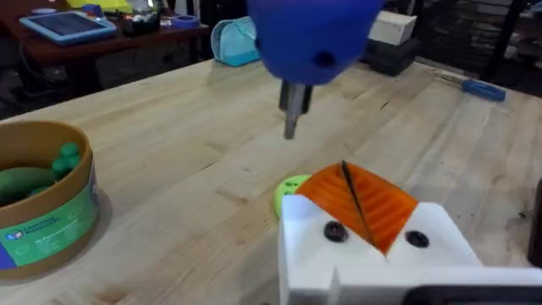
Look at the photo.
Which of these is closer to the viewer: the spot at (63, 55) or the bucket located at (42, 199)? bucket located at (42, 199)
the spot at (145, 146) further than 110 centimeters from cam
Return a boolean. False
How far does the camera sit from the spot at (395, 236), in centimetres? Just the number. 11
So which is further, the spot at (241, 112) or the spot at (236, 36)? spot at (236, 36)
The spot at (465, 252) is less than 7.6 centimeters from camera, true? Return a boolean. False
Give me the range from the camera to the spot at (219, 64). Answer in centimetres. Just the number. 73
